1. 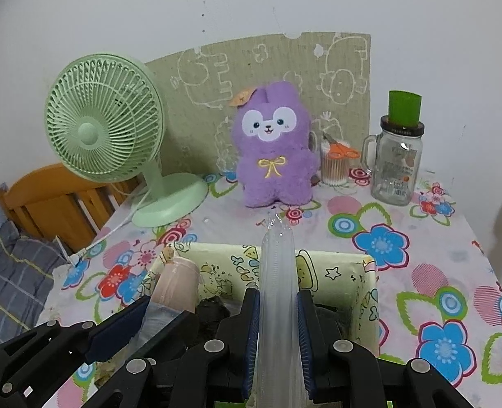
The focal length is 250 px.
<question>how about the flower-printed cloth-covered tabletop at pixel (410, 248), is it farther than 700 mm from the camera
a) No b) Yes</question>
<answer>a</answer>
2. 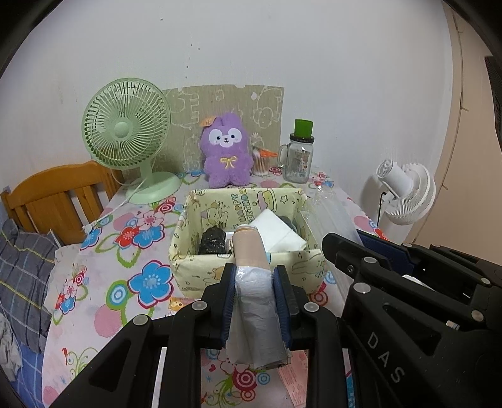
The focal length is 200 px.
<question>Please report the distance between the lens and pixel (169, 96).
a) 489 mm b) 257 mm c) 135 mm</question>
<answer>a</answer>
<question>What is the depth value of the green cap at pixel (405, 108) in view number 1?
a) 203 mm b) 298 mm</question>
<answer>b</answer>
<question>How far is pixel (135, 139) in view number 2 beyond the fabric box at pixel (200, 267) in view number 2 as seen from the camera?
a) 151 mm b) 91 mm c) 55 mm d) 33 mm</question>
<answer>a</answer>
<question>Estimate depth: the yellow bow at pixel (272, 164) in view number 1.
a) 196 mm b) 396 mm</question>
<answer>b</answer>
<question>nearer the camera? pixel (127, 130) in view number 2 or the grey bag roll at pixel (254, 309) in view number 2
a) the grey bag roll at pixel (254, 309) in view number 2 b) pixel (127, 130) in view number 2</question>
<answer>a</answer>
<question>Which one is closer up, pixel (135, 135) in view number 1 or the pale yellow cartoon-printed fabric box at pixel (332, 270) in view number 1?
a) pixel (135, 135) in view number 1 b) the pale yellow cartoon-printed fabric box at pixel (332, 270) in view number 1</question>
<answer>b</answer>
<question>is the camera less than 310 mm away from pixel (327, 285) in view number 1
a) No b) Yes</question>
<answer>b</answer>
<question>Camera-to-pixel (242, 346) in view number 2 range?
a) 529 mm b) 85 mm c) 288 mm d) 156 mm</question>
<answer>b</answer>
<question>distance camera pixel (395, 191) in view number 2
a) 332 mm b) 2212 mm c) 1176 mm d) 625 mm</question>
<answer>d</answer>
